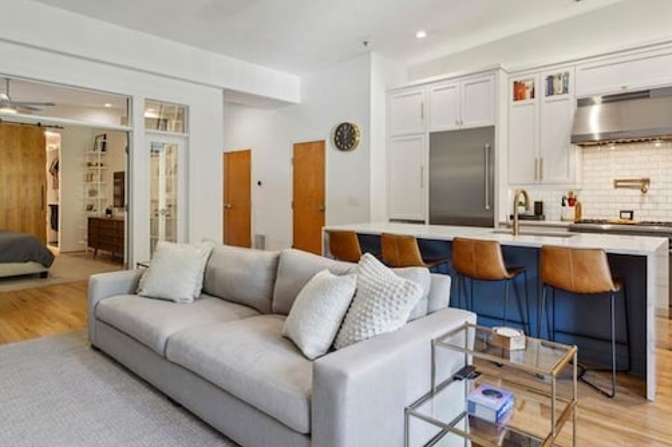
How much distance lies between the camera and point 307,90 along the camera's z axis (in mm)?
6595

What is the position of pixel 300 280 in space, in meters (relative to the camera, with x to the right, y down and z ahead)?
(-0.22, 0.34, 2.57)

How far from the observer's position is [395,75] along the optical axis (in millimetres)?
6238

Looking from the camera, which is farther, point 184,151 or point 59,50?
point 184,151

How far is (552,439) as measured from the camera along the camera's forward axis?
167 cm

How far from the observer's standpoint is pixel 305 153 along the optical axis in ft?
21.8

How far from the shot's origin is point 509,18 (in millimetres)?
4938

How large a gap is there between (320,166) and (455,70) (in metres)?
2.37

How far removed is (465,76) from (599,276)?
3446mm

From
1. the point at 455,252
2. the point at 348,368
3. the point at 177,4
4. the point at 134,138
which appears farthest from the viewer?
the point at 134,138

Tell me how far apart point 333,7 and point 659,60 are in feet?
10.8

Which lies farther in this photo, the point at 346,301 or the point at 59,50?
the point at 59,50

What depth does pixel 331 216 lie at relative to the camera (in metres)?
6.29

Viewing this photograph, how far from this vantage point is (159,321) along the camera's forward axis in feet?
8.14

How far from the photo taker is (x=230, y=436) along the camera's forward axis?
197 centimetres

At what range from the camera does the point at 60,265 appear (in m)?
7.02

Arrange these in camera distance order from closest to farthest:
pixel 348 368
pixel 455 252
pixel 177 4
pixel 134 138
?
pixel 348 368 → pixel 455 252 → pixel 177 4 → pixel 134 138

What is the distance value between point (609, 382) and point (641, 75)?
3.25 metres

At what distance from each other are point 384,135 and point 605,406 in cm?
429

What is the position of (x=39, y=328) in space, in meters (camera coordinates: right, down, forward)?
(-2.64, 0.93, 3.69)

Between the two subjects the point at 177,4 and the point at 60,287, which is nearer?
the point at 177,4

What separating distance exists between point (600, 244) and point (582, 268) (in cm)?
26

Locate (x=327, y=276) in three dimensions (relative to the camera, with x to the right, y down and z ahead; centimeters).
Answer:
(-5, 27, 222)
